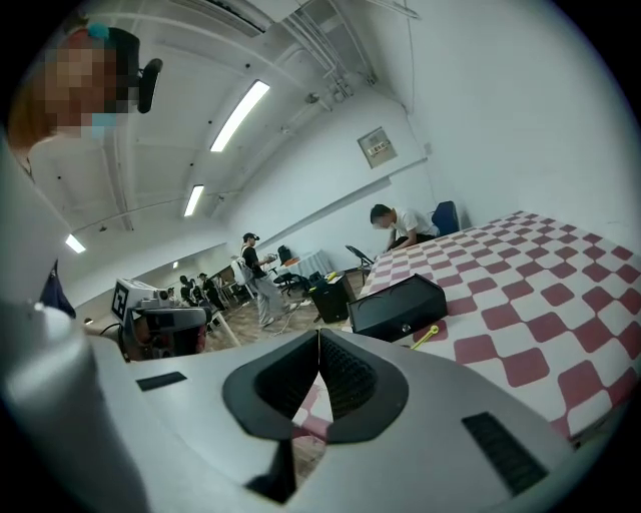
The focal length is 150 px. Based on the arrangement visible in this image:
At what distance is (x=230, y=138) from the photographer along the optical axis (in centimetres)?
208.3

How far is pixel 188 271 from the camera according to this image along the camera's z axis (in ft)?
16.084

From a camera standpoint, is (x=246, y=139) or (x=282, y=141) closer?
(x=246, y=139)

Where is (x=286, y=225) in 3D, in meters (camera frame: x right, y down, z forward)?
(-0.782, -0.676, 3.452)

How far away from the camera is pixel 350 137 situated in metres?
2.124

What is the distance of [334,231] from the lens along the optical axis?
301.4 centimetres

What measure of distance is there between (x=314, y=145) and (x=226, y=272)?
17.186ft

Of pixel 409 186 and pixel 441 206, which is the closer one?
pixel 441 206

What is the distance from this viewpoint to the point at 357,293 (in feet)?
7.243

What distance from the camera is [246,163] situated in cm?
293.3

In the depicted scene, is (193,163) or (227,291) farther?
(227,291)

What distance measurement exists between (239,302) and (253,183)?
3872 millimetres

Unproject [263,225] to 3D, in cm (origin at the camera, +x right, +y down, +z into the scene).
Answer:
(-147.7, -75.6, 378.3)

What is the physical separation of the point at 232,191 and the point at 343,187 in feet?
9.355

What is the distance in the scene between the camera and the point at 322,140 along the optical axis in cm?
234.3

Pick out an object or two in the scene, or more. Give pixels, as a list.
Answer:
- yellow stick (428,336)

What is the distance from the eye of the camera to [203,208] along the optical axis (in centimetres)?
385.7

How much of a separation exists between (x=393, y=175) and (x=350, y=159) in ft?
2.496
